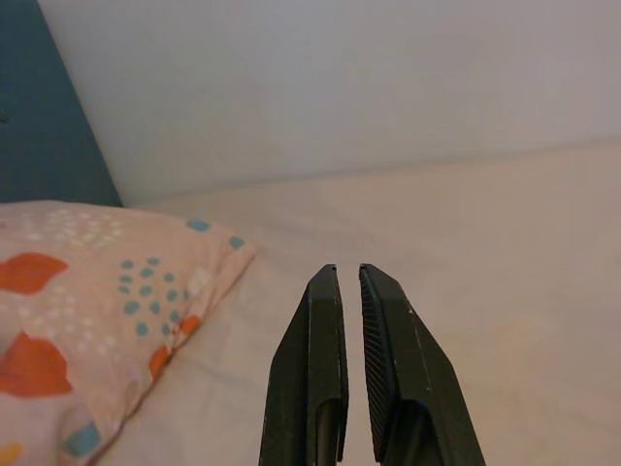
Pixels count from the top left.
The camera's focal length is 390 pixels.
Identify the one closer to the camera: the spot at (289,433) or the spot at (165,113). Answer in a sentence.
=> The nearer to the camera, of the spot at (289,433) and the spot at (165,113), is the spot at (289,433).
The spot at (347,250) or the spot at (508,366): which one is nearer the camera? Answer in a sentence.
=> In the comparison between the spot at (347,250) and the spot at (508,366), the closer to the camera is the spot at (508,366).
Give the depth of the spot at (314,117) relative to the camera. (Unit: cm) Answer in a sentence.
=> The picture puts the spot at (314,117) at a depth of 82.1 cm.
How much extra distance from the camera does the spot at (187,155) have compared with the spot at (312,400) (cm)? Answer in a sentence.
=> Relative to the camera, the spot at (187,155) is deeper than the spot at (312,400) by 80.0 cm.
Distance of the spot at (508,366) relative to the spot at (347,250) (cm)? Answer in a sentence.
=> The straight-line distance between the spot at (347,250) and the spot at (508,366) is 27.2 cm.
